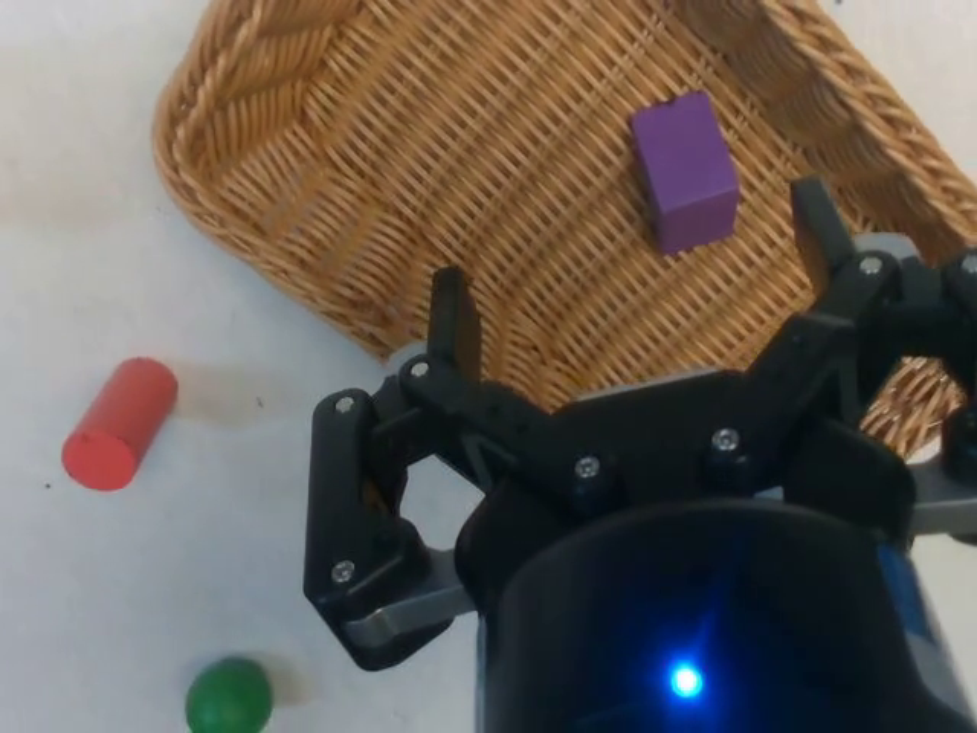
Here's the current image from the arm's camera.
Does the purple block at (687, 164) surpass 2 in in width? Reply YES or NO.
=> NO
What's the end-to-end length of the purple block at (687, 164)? Tell me briefly.
=> Best guess, 2.2 in.
How much distance separates the camera from the purple block at (687, 164)? Tell me briefly.
=> Roughly 13.2 in.
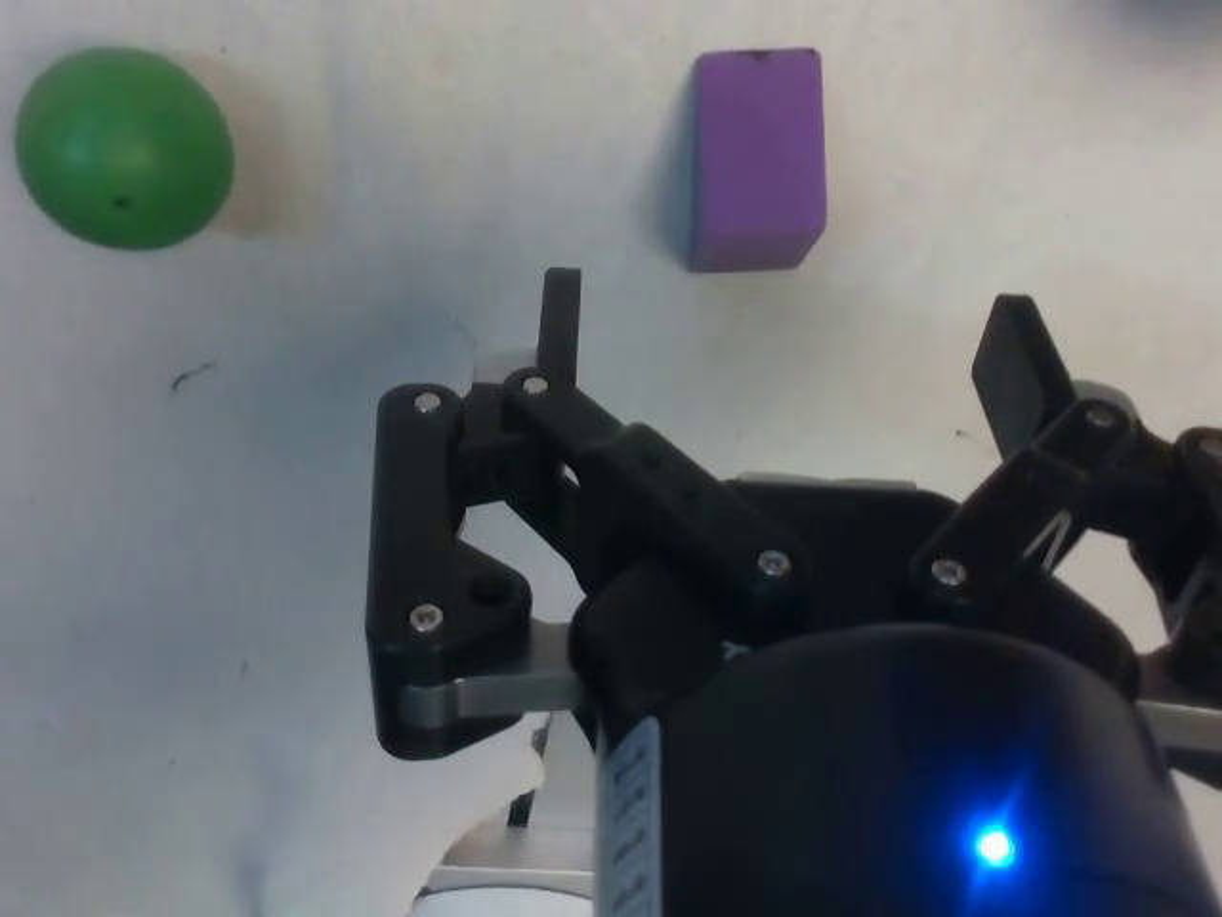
How much distance separates the camera from the purple block at (760, 163)? Tell me briefly.
=> Roughly 10.4 in.
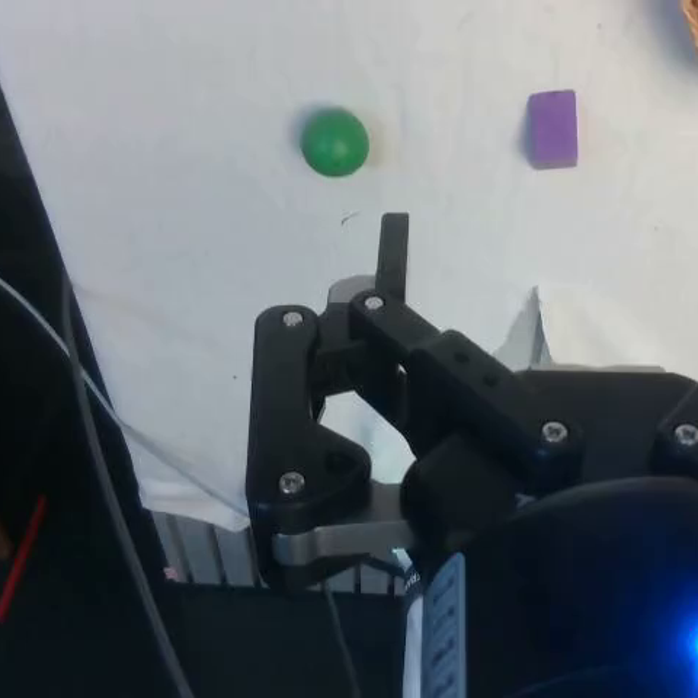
How much distance separates the camera from the purple block at (551, 109)? Tell me briefly.
=> Roughly 22.0 in.
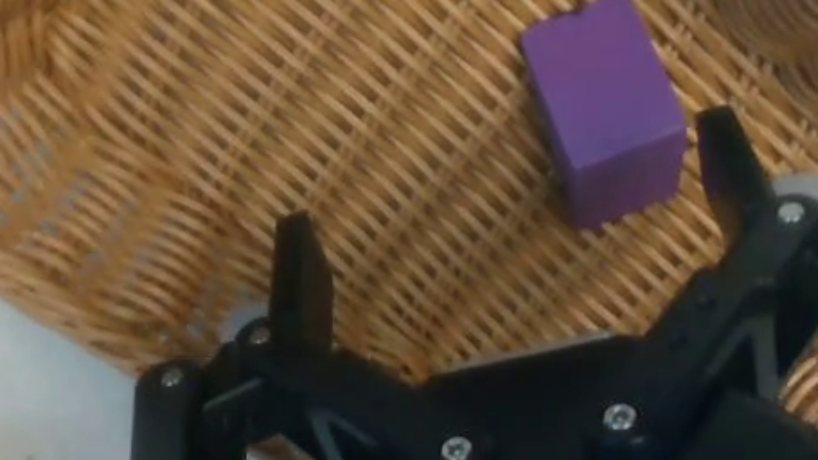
How much distance separates the camera from the purple block at (612, 105)? Tell me briefly.
=> Roughly 10.5 in.
